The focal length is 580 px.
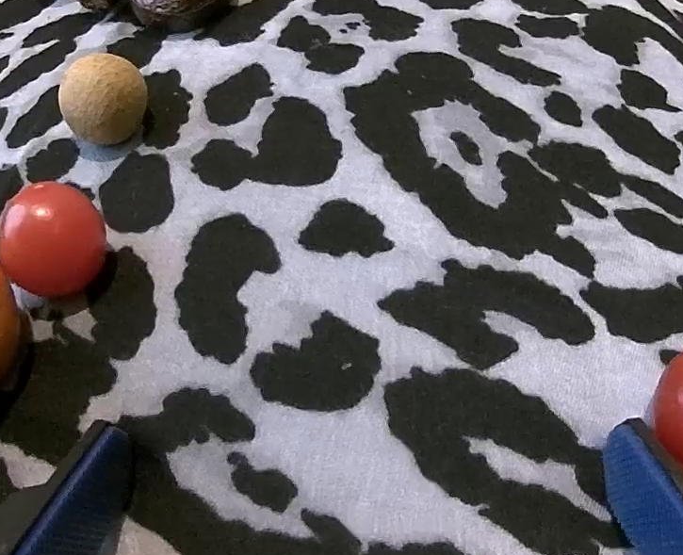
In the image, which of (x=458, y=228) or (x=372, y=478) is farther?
(x=458, y=228)

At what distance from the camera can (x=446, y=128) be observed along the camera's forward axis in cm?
15.6

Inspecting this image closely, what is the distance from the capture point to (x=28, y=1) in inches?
8.54

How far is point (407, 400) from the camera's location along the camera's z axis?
11.5 centimetres

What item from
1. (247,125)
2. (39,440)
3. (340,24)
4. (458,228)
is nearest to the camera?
(39,440)

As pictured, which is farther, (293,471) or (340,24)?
(340,24)

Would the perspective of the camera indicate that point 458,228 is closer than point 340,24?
Yes

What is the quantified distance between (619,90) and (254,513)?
0.160 meters

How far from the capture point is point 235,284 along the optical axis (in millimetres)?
132

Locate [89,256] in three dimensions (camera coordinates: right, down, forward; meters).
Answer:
(-0.058, -0.005, 0.125)

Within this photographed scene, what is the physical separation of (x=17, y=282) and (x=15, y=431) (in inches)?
1.38

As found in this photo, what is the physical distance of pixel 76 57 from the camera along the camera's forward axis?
0.188 meters

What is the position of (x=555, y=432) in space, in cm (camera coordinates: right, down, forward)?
(4.3, 3.2, 11.0)

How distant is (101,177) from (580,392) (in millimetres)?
136

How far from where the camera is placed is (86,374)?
121 mm

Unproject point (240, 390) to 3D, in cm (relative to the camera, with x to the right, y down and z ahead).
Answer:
(-2.1, 2.3, 11.7)

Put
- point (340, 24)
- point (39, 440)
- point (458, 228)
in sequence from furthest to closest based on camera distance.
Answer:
point (340, 24)
point (458, 228)
point (39, 440)

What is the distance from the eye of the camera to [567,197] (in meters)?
0.141

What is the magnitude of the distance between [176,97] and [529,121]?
0.353ft

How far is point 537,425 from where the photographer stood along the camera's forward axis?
0.111 meters

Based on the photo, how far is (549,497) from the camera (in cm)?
10.3

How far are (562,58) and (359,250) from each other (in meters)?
0.102

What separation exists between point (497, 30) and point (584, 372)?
0.125 meters
